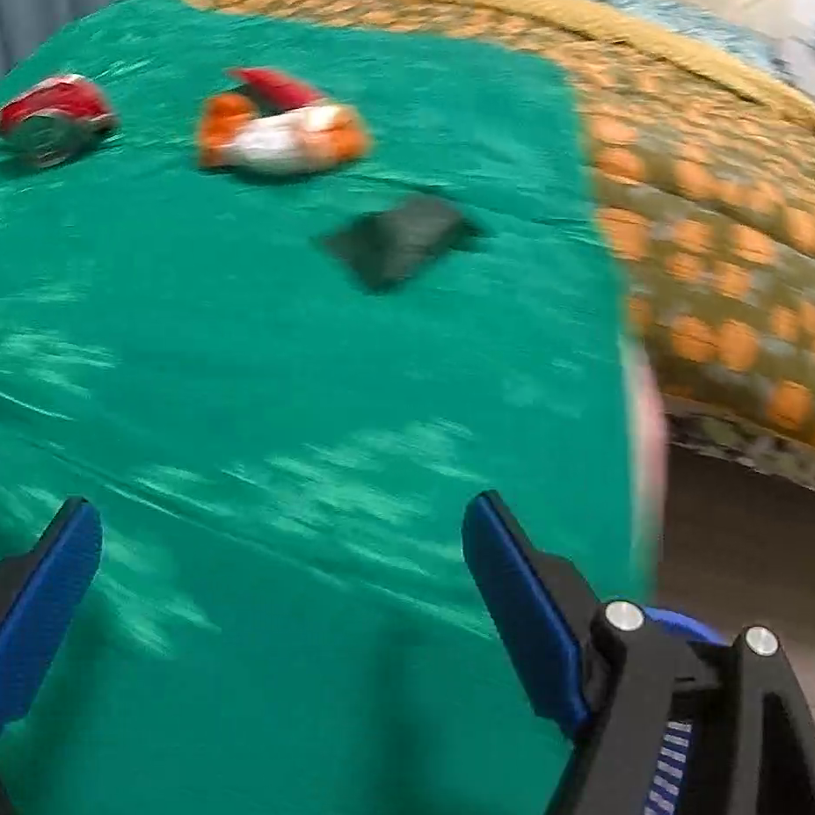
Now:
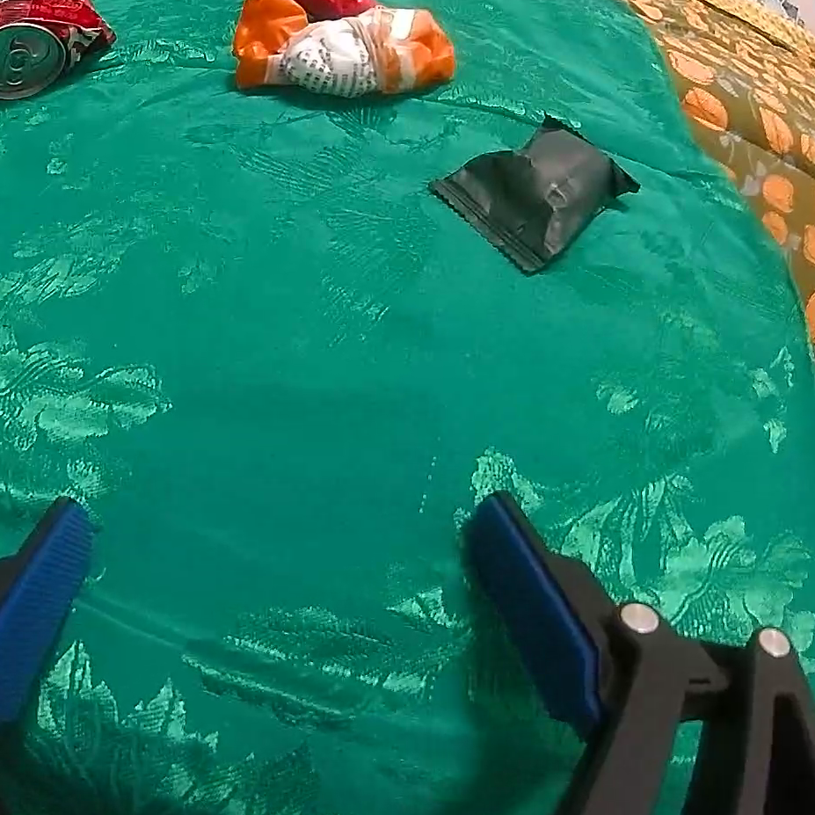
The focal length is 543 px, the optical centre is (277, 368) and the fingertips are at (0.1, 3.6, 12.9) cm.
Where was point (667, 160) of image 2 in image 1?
[534, 210]
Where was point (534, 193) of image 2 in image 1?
[388, 241]
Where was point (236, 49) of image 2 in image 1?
[200, 139]
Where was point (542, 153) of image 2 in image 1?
[410, 212]
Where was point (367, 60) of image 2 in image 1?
[289, 148]
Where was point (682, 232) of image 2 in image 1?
[522, 263]
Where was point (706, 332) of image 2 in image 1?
[512, 333]
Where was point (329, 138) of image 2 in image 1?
[260, 205]
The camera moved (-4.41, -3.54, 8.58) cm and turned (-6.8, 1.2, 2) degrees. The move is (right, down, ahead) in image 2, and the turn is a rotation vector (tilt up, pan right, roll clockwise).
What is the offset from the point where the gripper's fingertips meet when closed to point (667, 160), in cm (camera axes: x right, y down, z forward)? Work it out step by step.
In image 1: (534, 210)
Lens distortion: too large to triangulate
Depth by eye ~ 20.7 cm
Right of the camera ~ 19.8 cm
Down from the camera ~ -10.5 cm
From the fingertips = (right, down, depth) - fingertips = (19.8, -10.5, 20.7) - (0.1, 3.6, 12.9) = (19.7, -14.1, 7.8) cm
Between the fingers? no
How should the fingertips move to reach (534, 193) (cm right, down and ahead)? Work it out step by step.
In image 1: (388, 241)
Lens distortion: too large to triangulate
Depth by eye ~ 16.8 cm
Right of the camera ~ 9.0 cm
Down from the camera ~ -6.1 cm
From the fingertips = (right, down, depth) - fingertips = (9.0, -6.1, 16.8) - (0.1, 3.6, 12.9) = (8.9, -9.7, 3.9) cm
Between the fingers? no
